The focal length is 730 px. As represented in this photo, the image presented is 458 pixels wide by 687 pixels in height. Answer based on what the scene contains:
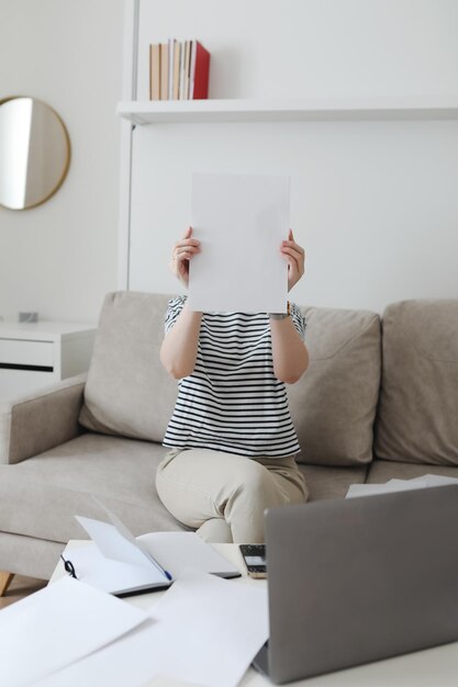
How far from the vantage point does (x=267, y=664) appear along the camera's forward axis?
83cm

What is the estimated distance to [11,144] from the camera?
3.18 m

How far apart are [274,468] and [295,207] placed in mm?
1089

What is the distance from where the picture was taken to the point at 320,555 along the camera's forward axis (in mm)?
777

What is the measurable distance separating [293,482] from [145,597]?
0.86 m

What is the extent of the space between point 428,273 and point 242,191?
114 cm

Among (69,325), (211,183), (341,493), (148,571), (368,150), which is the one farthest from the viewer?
(69,325)

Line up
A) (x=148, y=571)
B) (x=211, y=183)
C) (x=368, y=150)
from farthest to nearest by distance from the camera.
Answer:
(x=368, y=150), (x=211, y=183), (x=148, y=571)

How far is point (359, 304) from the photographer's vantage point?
2.53 m

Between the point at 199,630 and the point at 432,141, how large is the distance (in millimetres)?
1960

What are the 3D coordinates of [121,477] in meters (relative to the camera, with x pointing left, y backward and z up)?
(0.29, -1.97, -0.36)

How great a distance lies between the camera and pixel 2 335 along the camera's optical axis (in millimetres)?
2732

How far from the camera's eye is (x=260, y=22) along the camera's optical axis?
8.39 feet

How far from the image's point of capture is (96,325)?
3.09 metres

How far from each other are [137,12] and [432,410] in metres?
1.78

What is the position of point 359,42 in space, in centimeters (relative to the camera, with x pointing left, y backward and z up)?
(-44, -247, 101)

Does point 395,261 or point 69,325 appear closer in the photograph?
point 395,261

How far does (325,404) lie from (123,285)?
3.33 feet

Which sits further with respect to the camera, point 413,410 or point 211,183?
point 413,410

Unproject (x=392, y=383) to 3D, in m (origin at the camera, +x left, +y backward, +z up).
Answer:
(-0.48, -2.16, -0.12)

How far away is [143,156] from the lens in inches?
107

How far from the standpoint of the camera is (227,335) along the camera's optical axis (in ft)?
6.23

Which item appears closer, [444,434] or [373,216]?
[444,434]
